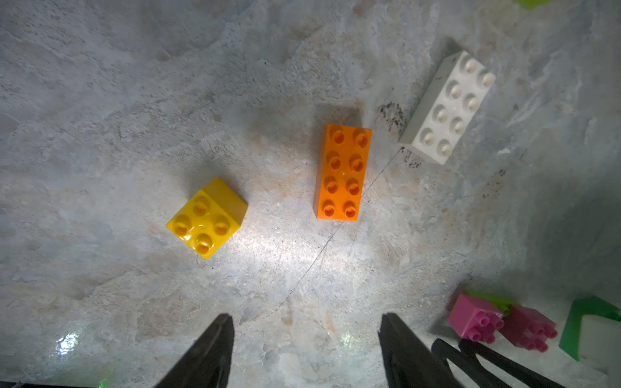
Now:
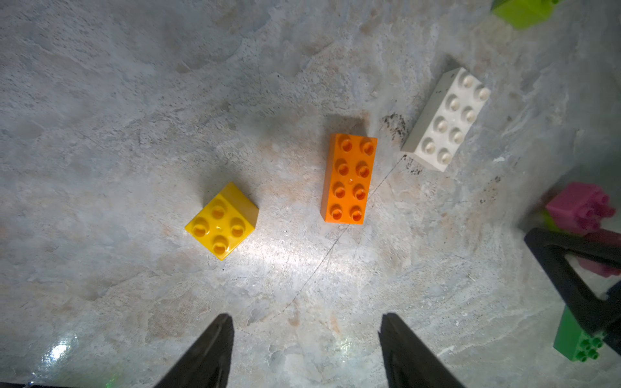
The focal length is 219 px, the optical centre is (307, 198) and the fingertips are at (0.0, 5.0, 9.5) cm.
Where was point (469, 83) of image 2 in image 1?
[471, 68]
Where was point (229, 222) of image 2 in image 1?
[212, 220]
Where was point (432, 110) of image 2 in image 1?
[431, 98]
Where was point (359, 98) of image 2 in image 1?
[352, 86]
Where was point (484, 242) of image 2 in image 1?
[486, 239]
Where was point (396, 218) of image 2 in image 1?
[393, 214]
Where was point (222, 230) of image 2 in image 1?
[205, 227]
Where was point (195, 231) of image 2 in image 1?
[177, 230]
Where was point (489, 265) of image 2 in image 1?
[492, 263]
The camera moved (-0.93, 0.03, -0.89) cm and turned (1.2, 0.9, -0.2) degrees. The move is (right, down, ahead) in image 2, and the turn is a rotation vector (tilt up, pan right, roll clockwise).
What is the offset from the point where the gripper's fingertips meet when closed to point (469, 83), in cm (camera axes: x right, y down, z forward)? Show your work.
Same point in image 1: (471, 68)
Lens distortion: small
Corrected for the turn = (471, 68) rotated by (-1.2, -0.9, 0.2) degrees = (464, 76)
Parallax in y = 76 - 83 = -7 px, too small to triangulate
Estimated depth ~ 15.7 cm
Right of the camera ~ 11.7 cm
Down from the camera ~ -7.8 cm
Offset = (right, down, depth) - fingertips = (11.7, -7.8, 15.7) - (0.0, 5.0, 9.5) = (11.7, -12.8, 6.2) cm
Is that point where the fingertips would close? no
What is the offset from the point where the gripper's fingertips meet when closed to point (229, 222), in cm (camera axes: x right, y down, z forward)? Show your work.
Same point in image 1: (212, 220)
Lens distortion: small
Corrected for the turn = (212, 220) rotated by (-1.2, -0.9, 0.2) degrees = (208, 224)
Parallax in x = 208 - 229 = -21 px
Pixels from centre = 208 - 307 = -99 px
Depth = (focal length * move right - pixels from centre * move ahead) / parallax = (219 * (-0.93) - (-99) * (-0.89)) / (-21) = (-203.67 - 88.11) / (-21) = -291.78 / (-21) = 13.9 cm
Right of the camera = (x - centre x) * depth / focal length = (229 - 307) * 13.9 / 219 = -5.0 cm
Down from the camera = (y - centre y) * depth / focal length = (222 - 198) * 13.9 / 219 = 1.5 cm
Offset = (right, down, depth) - fingertips = (-5.0, 1.5, 13.9) - (0.0, 5.0, 9.5) = (-5.0, -3.5, 4.4) cm
Is that point where the fingertips would close? no
